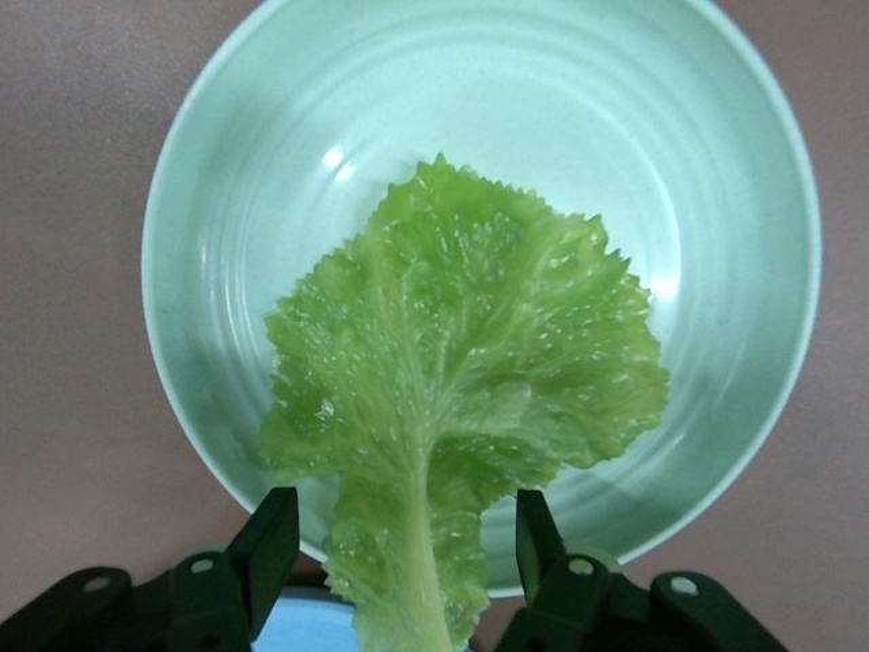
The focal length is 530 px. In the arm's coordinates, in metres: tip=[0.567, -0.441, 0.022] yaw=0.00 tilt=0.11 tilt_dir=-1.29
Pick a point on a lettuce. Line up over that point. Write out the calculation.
Lettuce: pixel (462, 394)
Spot straight below the gripper: (405, 530)
Gap right in the picture ≈ 0.018 m
Gap up in the picture ≈ 0.045 m
Picture right, in the arm's axes = (cos(yaw), sin(yaw)) = (cos(0.00), sin(0.00)) = (1.000, 0.000)
Picture up, in the arm's axes = (-sin(yaw), cos(yaw)) = (0.000, 1.000)
Move = gap right · picture right + gap up · picture up = 0.018 · (1.000, 0.000) + 0.045 · (0.000, 1.000) = (0.018, 0.045) m
Target = tip + move = (0.567, -0.441) + (0.018, 0.045) = (0.585, -0.396) m
Distance to move = √(0.018² + 0.045²) = 0.048 m
Already lined up (within 0.02 m)? 0.048 ≥ 0.02, so no
